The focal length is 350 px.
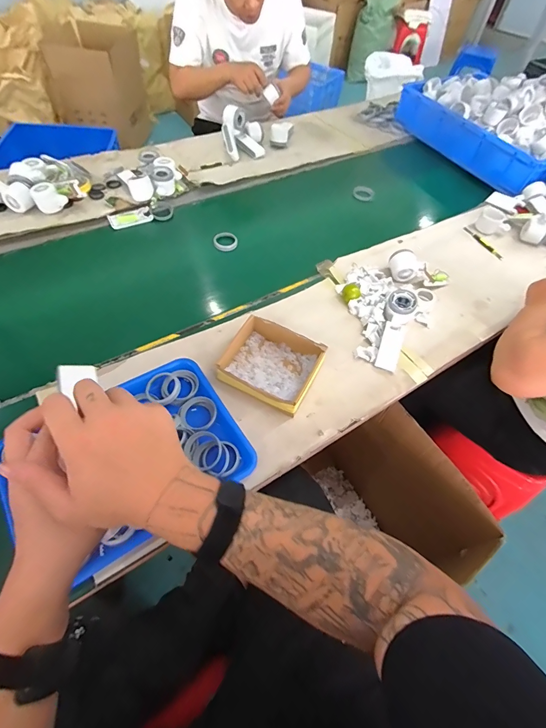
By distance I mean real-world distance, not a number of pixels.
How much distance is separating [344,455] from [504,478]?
56.8cm

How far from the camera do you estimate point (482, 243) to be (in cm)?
100.1

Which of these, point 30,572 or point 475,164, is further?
point 475,164

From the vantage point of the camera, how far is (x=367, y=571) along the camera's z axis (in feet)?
0.911

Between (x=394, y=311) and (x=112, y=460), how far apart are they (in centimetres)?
64.2

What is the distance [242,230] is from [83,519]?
1.115m

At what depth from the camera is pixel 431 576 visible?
0.278 metres

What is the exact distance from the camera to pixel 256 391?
625mm

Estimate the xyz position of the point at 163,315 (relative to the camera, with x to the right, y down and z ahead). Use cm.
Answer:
(-35.9, -16.1, 115.6)

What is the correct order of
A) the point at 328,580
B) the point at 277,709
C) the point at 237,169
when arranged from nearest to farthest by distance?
the point at 328,580 → the point at 277,709 → the point at 237,169

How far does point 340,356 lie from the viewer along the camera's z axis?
2.382 feet

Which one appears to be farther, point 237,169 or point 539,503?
point 539,503

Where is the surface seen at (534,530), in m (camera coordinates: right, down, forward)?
(1.111, 0.710, 1.499)

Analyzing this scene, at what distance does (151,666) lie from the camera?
52.8cm

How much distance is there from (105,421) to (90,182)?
1.010m

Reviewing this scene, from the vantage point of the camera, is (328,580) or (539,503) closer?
(328,580)

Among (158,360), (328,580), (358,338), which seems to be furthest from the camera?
(358,338)

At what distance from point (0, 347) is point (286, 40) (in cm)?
162.2

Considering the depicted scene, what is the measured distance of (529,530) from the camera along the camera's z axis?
1.514 metres

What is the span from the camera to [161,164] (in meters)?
1.004

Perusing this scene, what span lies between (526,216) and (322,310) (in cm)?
74.3

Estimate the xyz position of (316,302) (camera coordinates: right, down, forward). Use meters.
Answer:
(0.101, -0.142, 0.811)

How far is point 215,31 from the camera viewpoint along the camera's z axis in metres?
1.386
